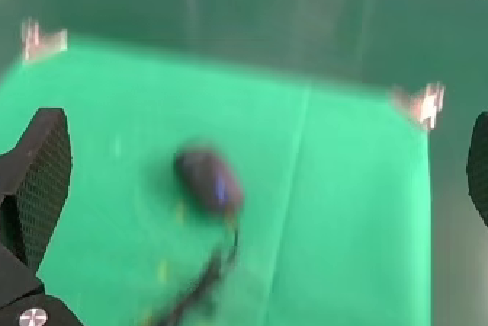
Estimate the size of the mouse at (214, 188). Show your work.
Physical size: about 7.8 cm
Opposite edges: (187, 147), (233, 216)
Apparent size = sqrt((233 - 187)^2 + (216 - 147)^2) = 83 px
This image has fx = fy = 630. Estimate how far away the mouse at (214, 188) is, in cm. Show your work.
Depth = focal length * physical size / apparent size = 630 * 7.8 / 83 = 59.2 cm
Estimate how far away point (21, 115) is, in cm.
68.4
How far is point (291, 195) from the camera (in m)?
0.62
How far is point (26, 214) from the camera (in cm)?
12.4
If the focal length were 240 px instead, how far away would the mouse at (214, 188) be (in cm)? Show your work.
Depth = focal length * physical size / apparent size = 240 * 7.8 / 83 = 22.6 cm
